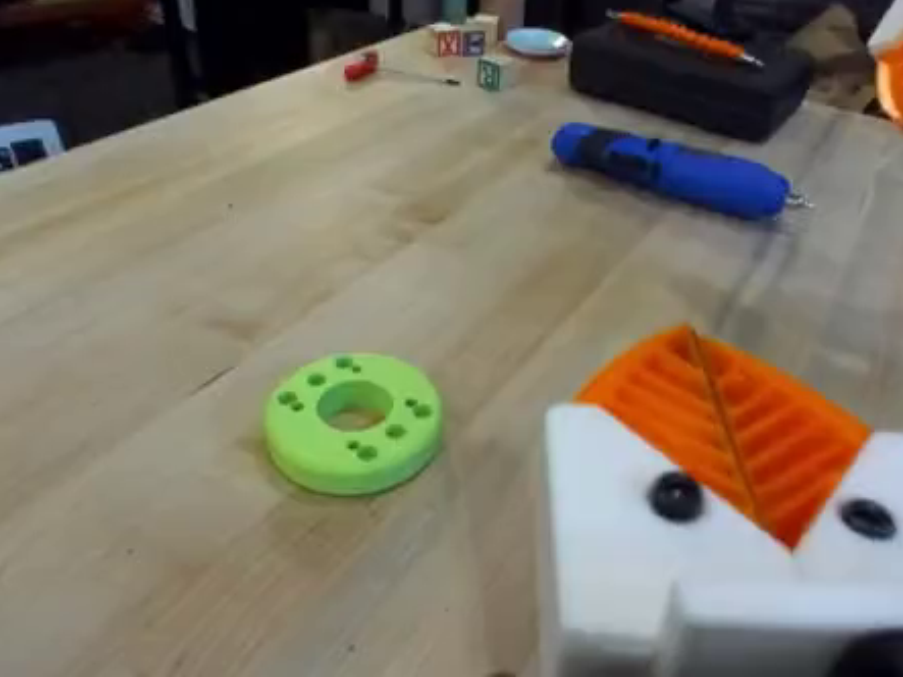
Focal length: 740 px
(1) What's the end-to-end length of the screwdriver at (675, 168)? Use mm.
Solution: 208 millimetres
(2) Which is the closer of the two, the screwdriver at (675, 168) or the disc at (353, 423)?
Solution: The disc
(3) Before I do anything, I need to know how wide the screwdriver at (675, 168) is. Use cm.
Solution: 4.6 centimetres
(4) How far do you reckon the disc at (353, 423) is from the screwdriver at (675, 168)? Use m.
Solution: 0.363 metres
